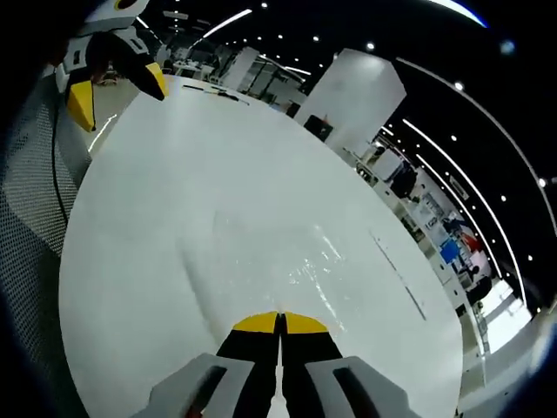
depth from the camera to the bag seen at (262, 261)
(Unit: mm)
Somewhere near 206 mm.

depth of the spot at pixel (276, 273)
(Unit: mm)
Somewhere near 205 mm.

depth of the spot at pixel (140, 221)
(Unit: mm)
Somewhere near 151 mm.

